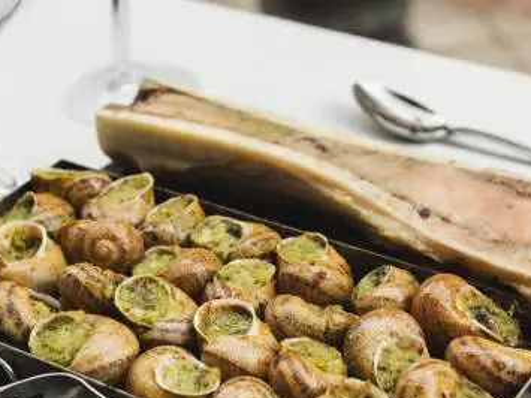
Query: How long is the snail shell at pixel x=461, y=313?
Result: 4.3 cm
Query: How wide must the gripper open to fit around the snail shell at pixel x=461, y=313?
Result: 2.9 cm
